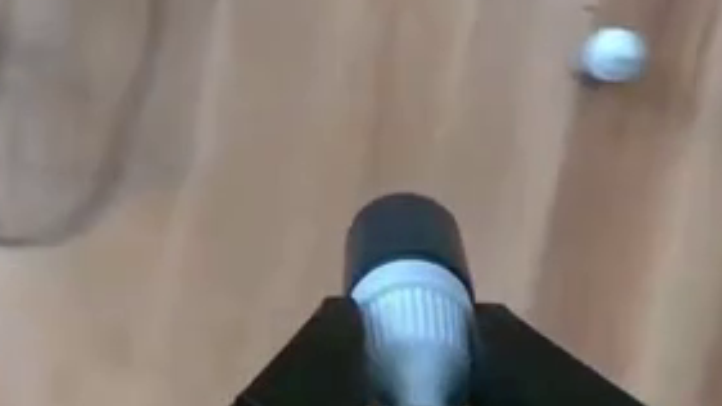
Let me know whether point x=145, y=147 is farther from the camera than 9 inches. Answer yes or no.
yes

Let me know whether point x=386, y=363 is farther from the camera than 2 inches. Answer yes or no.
yes

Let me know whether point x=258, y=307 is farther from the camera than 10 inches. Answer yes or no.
yes

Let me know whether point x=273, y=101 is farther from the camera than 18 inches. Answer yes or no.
no

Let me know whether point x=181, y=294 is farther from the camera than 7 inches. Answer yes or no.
yes

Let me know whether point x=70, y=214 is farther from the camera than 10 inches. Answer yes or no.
yes

